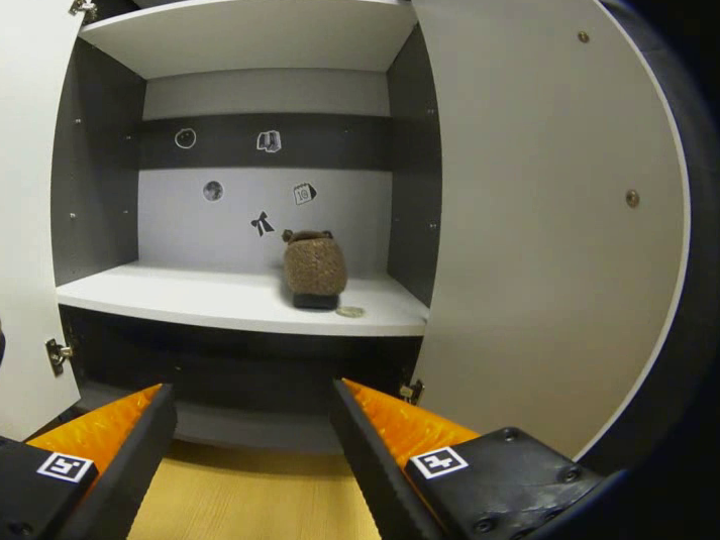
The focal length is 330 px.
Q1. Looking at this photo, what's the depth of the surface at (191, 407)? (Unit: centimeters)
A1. 38.6 centimeters

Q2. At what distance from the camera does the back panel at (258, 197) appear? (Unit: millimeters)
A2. 548 millimeters

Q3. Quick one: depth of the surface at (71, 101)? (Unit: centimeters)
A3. 24.9 centimeters

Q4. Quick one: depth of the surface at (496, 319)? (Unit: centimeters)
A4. 23.1 centimeters

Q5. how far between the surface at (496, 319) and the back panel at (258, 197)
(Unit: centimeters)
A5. 47.0 centimeters

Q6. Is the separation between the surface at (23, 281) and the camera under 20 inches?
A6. yes

